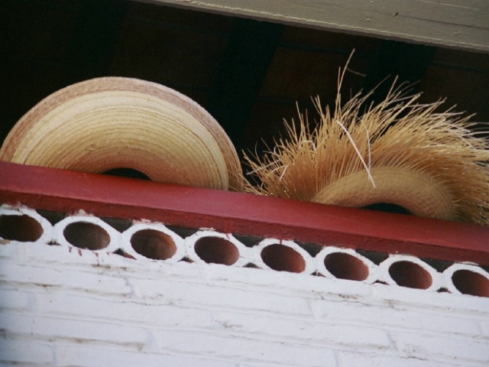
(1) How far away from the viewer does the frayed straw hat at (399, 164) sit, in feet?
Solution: 5
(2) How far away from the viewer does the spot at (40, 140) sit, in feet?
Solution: 4
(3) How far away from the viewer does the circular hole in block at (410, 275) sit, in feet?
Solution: 5
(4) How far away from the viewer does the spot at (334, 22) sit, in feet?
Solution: 4
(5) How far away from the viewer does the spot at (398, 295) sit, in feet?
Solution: 4
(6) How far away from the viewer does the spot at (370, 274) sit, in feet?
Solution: 4
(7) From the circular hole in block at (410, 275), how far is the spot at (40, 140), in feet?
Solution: 2
